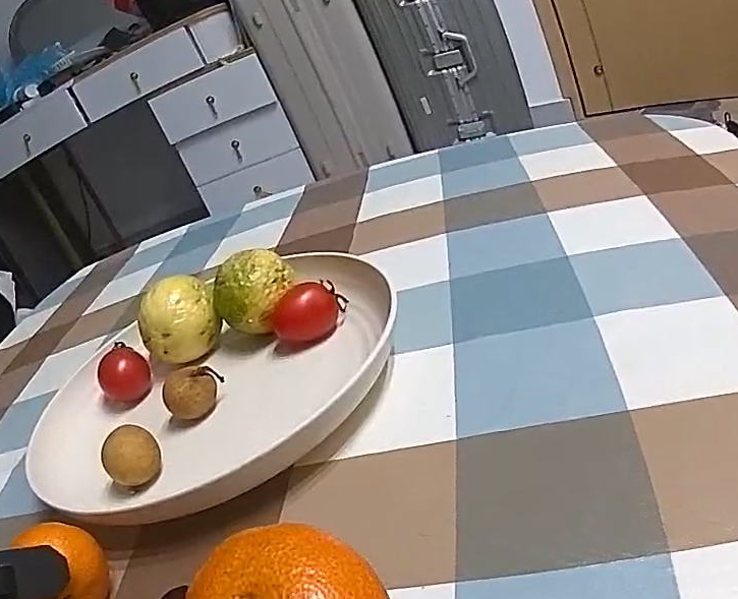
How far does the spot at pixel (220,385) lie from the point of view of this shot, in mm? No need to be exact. 310 millimetres
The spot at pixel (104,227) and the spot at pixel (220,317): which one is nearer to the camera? The spot at pixel (220,317)
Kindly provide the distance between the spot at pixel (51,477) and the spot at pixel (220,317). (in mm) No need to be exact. 128 millimetres
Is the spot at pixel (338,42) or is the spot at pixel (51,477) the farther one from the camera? The spot at pixel (338,42)
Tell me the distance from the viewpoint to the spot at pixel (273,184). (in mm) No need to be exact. 1857 millimetres
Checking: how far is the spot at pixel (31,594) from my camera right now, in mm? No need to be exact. 163 millimetres
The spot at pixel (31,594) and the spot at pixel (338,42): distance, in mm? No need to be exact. 1674 millimetres
